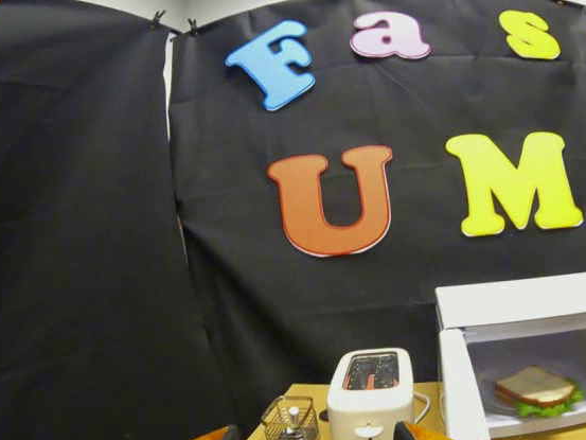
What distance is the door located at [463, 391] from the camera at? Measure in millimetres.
Depth: 207 millimetres.

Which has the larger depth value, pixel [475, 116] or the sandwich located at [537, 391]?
I think pixel [475, 116].

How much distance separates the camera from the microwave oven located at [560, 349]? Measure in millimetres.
About 439 millimetres.

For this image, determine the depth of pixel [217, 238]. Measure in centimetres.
About 80.5 centimetres from the camera.

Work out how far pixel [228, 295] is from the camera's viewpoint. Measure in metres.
Estimated at 0.802 metres.

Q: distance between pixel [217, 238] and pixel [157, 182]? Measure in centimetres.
The distance is about 21.9 centimetres.

